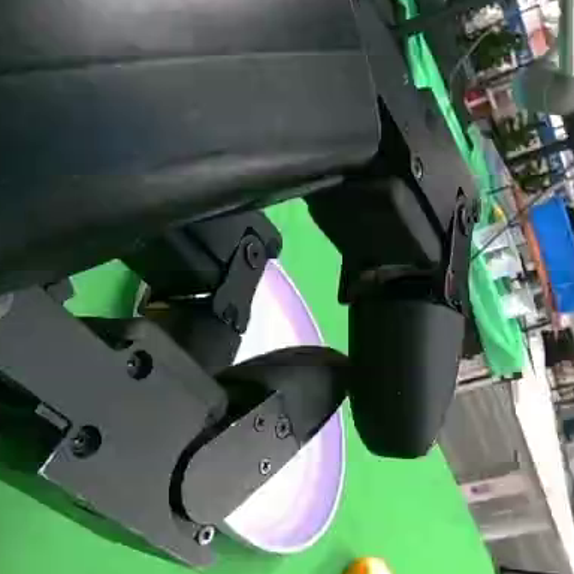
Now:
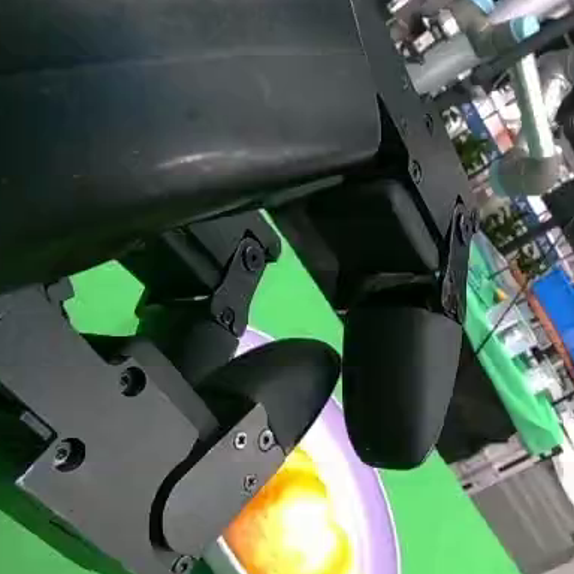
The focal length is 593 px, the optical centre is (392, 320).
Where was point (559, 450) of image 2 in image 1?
[520, 375]
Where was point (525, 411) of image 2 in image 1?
[495, 334]
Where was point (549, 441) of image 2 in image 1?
[512, 366]
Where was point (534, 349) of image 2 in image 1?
[517, 274]
